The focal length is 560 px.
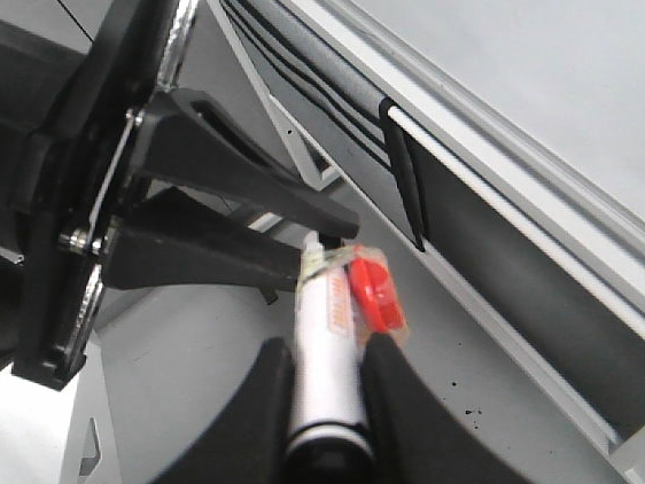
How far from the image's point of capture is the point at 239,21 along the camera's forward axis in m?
0.73

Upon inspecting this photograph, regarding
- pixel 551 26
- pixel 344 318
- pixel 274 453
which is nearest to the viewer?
pixel 274 453

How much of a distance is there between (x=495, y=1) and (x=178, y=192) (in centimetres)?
17.2

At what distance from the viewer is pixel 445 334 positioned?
1.06m

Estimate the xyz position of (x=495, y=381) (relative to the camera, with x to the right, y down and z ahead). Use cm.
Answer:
(30.3, 24.4, 99.3)

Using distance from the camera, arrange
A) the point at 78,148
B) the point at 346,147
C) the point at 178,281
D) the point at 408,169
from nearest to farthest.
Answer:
the point at 78,148
the point at 178,281
the point at 408,169
the point at 346,147

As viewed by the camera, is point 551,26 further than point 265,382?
Yes

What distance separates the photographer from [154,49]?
0.17 metres

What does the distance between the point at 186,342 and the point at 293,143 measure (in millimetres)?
498

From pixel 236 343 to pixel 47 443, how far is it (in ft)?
2.54

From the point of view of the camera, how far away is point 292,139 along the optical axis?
1063 millimetres

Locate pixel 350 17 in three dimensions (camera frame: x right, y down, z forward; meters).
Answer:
(0.020, -0.163, 0.406)

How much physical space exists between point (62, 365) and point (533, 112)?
0.794 feet

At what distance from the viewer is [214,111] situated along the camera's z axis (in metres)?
0.19

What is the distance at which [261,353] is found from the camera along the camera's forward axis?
0.10m

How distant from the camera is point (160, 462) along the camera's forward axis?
1.13 meters

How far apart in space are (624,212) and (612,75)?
0.262 feet

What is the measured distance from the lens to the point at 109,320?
1301mm

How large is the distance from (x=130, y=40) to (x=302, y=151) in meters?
0.95

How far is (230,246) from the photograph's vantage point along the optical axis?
177 millimetres

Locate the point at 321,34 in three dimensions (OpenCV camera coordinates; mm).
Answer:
(0, -180, 484)

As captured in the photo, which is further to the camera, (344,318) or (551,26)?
(551,26)

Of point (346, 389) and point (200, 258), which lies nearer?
point (346, 389)
